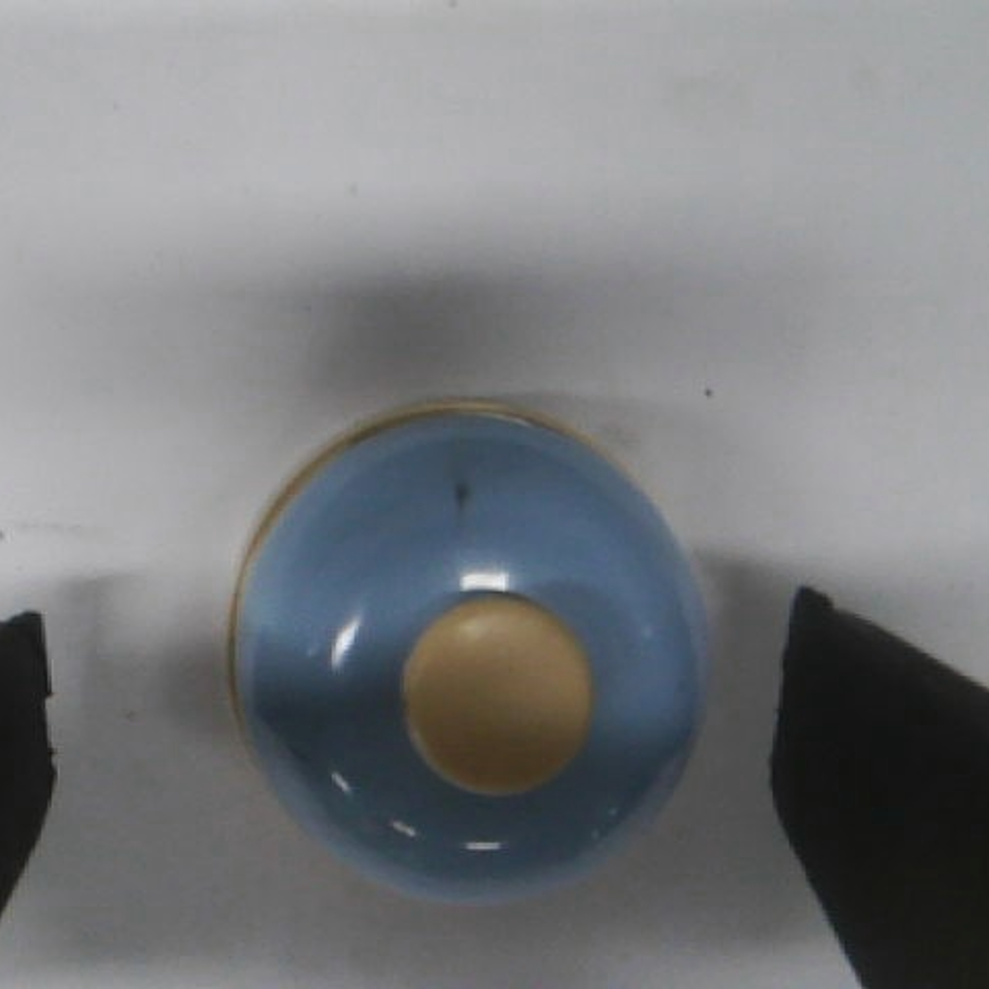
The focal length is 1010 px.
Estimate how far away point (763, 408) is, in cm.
15.2
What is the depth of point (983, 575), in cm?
15.4
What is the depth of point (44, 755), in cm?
10.2
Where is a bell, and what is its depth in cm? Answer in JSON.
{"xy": [472, 650], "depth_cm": 10.6}
